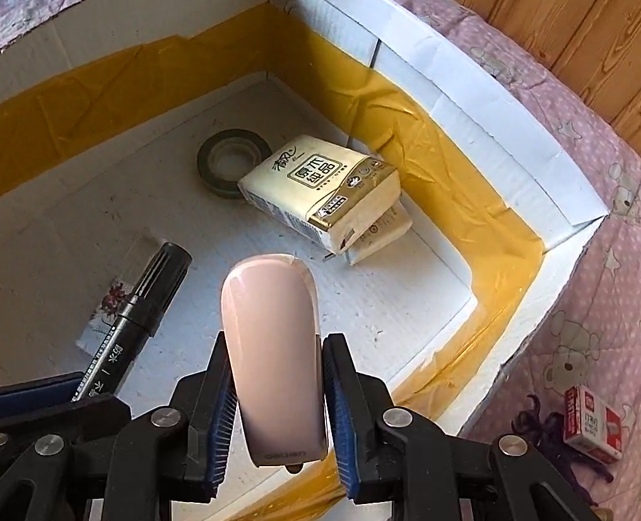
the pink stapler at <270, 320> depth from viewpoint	9.3 centimetres.
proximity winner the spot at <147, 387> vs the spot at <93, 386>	The spot at <93, 386>.
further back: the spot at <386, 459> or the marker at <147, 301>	The marker at <147, 301>.
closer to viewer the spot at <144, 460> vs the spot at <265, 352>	The spot at <144, 460>.
